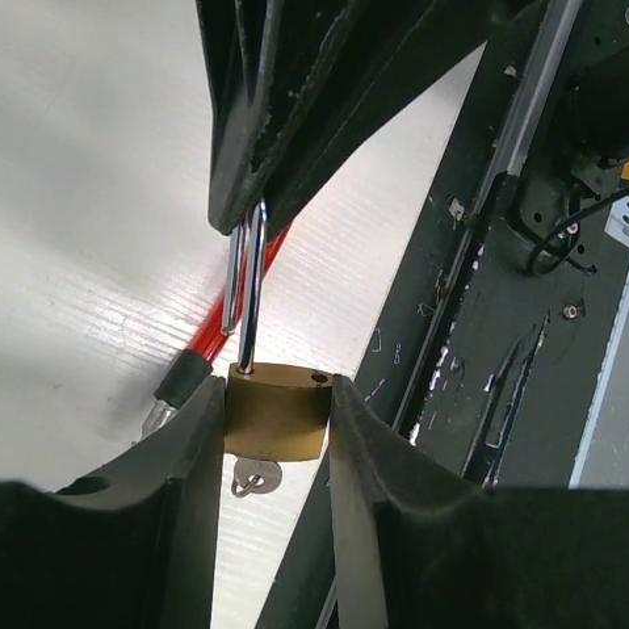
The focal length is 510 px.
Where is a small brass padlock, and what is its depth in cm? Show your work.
Pixel: (279, 403)
Opposite edges: (272, 459), (282, 365)
Span in pixels = √((282 − 272)² + (459 − 365)²) = 95 px
Physical span ≈ 2.6 cm
Distance from the camera = focal length × physical span ÷ span in pixels = 510 × 2.6 ÷ 95 = 14.0 cm
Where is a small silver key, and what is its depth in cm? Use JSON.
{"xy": [255, 476], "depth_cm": 16.2}
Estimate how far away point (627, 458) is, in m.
0.34
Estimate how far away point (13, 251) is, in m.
0.22
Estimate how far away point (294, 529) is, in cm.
26.7
